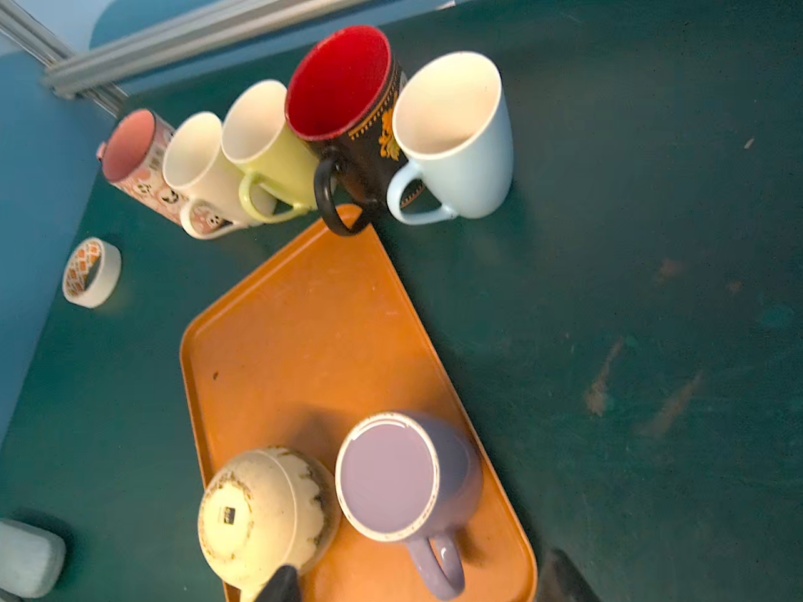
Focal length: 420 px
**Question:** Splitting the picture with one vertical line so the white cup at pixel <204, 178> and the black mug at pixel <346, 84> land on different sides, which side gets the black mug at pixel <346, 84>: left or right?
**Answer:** right

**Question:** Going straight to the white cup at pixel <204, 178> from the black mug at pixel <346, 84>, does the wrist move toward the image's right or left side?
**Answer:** left

